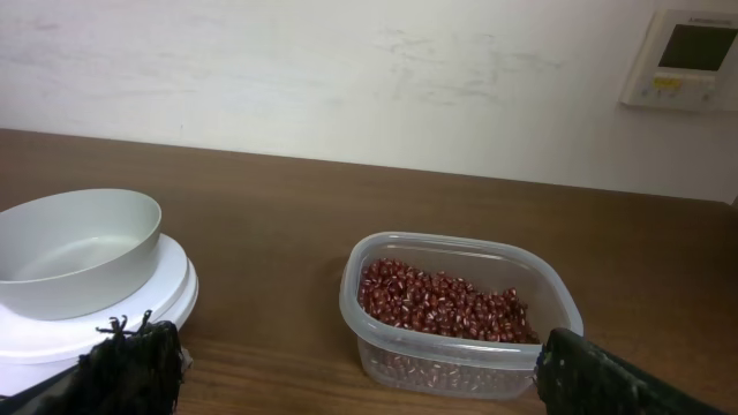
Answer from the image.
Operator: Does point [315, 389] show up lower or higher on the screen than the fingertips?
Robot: lower
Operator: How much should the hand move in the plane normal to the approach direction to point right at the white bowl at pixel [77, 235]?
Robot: left: 24.7 cm, down: 8.2 cm
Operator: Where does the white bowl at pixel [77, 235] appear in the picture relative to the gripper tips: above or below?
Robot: above
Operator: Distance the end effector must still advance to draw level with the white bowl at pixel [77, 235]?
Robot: approx. 20.3 cm
